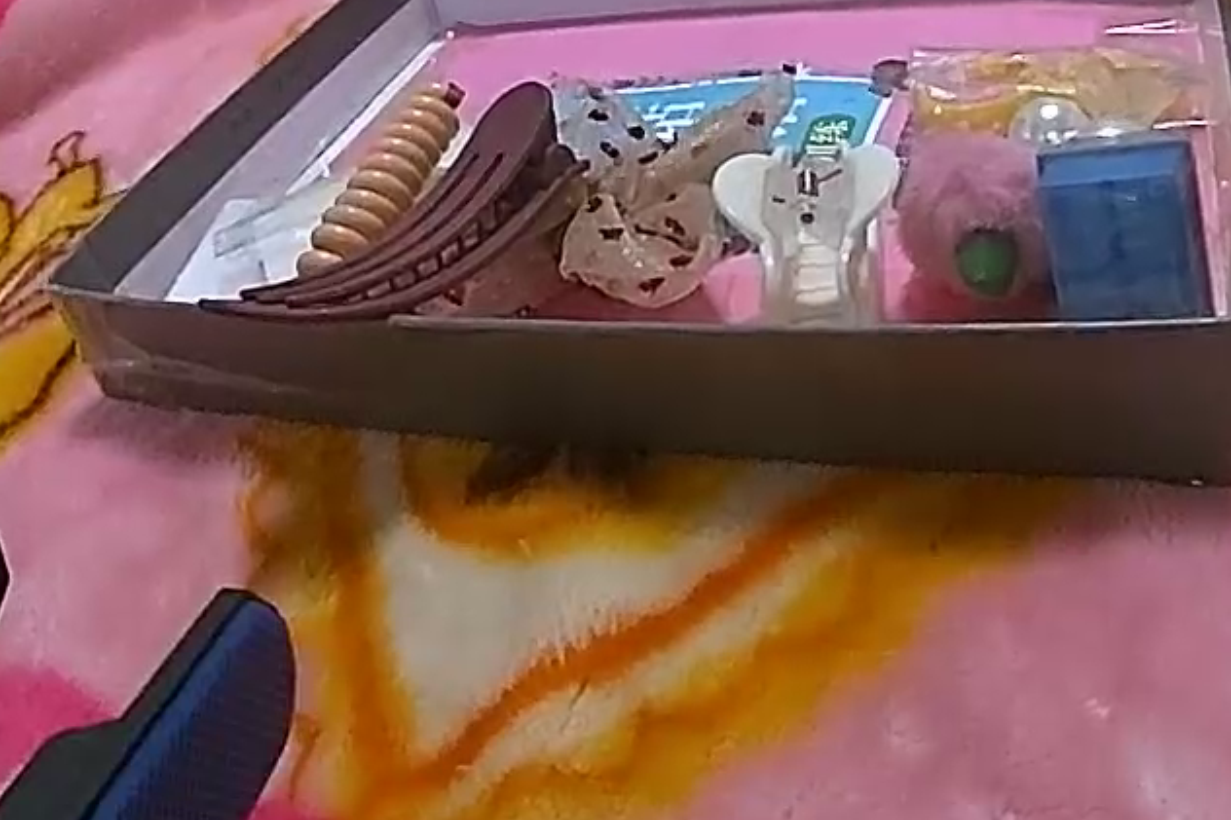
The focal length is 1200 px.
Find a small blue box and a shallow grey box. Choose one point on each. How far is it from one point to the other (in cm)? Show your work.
Small blue box: at (1119, 209), depth ~ 22.4 cm
Shallow grey box: at (671, 392), depth ~ 23.7 cm
Gap across the image ~ 9.4 cm
Depth gap = 23.7 - 22.4 = 1.3 cm
Distance = sqrt(gap across the image**2 + depth gap**2) = sqrt(9.4**2 + 1.3**2) = 9.5 cm
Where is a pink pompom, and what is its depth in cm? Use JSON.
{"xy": [965, 230], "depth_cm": 25.4}
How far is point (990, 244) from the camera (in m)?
0.25
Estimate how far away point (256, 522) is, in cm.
25.8
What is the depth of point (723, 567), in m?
0.23
